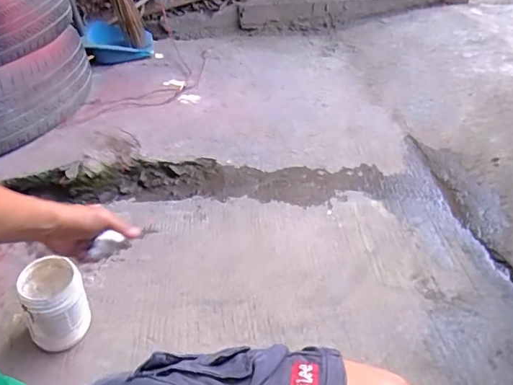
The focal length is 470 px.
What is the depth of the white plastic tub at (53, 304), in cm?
81.3
